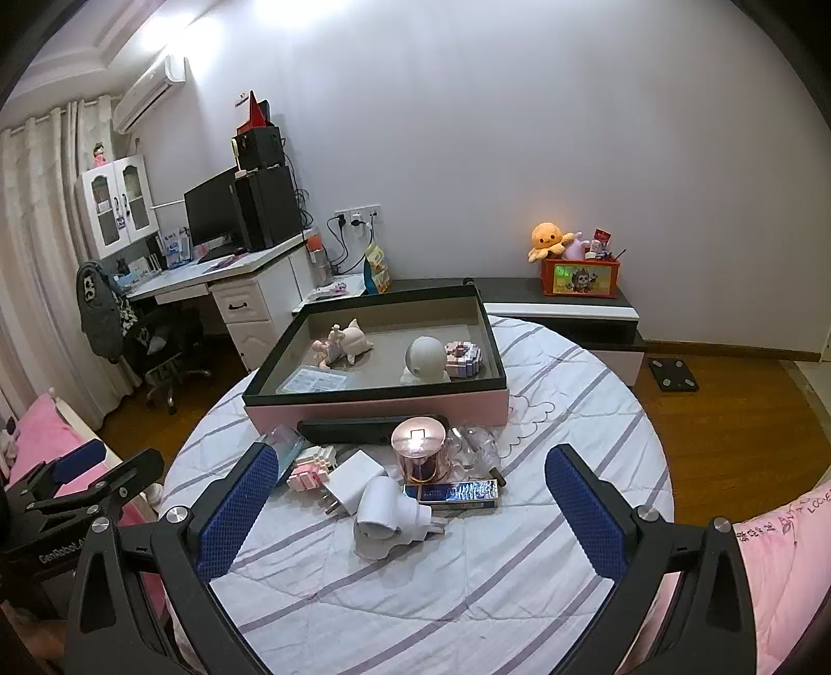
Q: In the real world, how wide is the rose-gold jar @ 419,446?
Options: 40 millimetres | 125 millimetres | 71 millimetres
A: 40 millimetres
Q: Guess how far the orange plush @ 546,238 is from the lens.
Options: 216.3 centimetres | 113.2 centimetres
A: 113.2 centimetres
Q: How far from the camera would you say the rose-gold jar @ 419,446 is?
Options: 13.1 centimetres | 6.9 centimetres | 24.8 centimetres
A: 24.8 centimetres
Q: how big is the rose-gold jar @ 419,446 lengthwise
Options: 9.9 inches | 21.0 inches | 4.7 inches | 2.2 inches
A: 2.2 inches
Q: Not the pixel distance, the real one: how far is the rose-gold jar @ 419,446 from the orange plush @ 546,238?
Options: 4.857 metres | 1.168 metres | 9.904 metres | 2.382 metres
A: 1.168 metres
